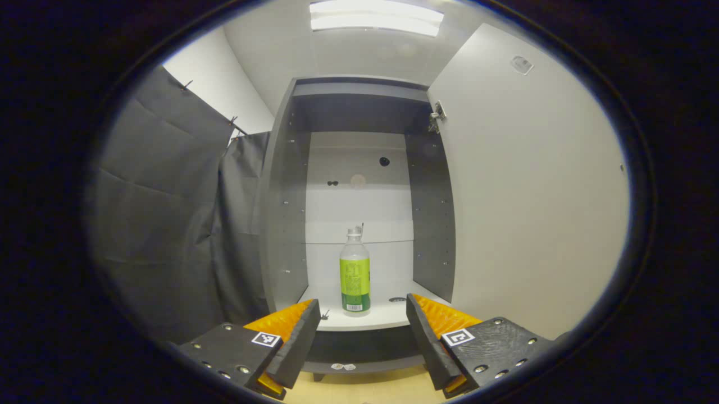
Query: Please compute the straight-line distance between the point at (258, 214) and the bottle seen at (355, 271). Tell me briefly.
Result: About 84.0 cm apart.
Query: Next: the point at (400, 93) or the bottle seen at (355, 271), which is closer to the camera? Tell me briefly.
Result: Looks like the bottle seen at (355, 271).
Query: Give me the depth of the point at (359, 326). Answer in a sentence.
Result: I'd estimate 26.9 cm.
